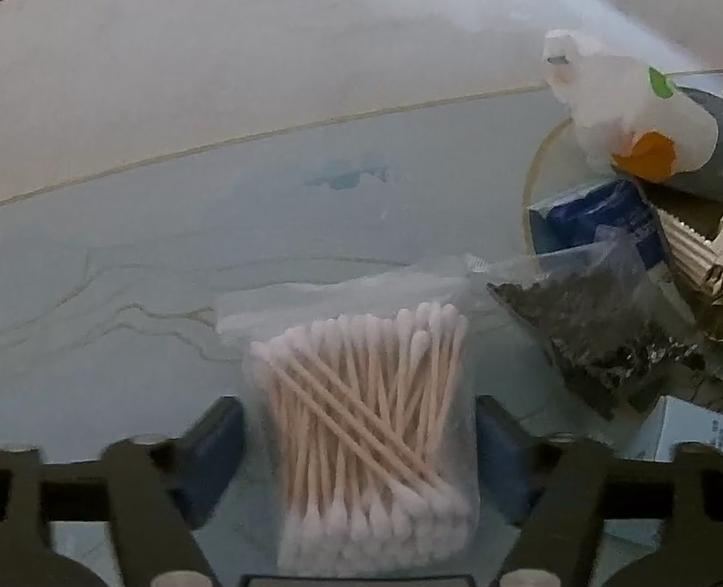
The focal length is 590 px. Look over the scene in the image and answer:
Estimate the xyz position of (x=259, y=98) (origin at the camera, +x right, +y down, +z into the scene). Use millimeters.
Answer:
(-51, -96, 281)

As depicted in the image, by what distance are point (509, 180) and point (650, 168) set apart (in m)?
0.07

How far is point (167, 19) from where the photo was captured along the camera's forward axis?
0.35 meters

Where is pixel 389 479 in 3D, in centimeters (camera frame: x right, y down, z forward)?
(0.6, 4.3, 13.3)

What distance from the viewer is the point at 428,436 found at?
139 mm

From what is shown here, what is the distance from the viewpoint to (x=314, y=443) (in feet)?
0.46

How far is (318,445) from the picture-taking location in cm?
13.9

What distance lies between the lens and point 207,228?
0.22 m

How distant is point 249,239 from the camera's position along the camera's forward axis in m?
0.22

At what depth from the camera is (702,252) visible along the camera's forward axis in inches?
5.93

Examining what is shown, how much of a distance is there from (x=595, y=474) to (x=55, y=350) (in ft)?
0.56

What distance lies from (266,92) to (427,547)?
0.759 ft

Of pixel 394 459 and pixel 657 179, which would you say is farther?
pixel 657 179

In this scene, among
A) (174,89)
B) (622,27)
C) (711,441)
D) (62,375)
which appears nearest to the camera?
(711,441)

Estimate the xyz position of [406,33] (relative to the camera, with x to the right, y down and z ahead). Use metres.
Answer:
(0.027, -0.154, 0.330)

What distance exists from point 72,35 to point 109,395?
291 mm

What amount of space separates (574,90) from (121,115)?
0.21m

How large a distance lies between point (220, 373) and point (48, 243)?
10.1 centimetres

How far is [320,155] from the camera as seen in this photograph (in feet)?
0.82

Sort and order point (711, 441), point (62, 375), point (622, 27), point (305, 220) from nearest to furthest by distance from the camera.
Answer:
point (711, 441), point (62, 375), point (305, 220), point (622, 27)

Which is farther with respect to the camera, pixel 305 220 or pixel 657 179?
pixel 305 220

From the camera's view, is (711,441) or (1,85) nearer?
(711,441)

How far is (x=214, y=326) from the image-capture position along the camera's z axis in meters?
0.19
